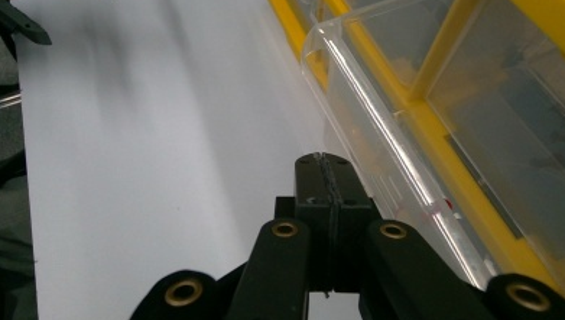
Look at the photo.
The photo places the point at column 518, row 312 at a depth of 5.1 cm.
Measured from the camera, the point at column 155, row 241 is 27.9 cm away.
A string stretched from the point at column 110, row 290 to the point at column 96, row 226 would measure 6.0 cm.
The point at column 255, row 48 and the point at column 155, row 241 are 23.2 cm apart.
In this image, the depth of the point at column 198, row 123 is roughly 32.7 cm.
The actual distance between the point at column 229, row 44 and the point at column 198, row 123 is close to 11.1 cm.
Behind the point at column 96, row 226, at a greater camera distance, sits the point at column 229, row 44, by 8.1 cm.
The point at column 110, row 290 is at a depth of 26.5 cm.
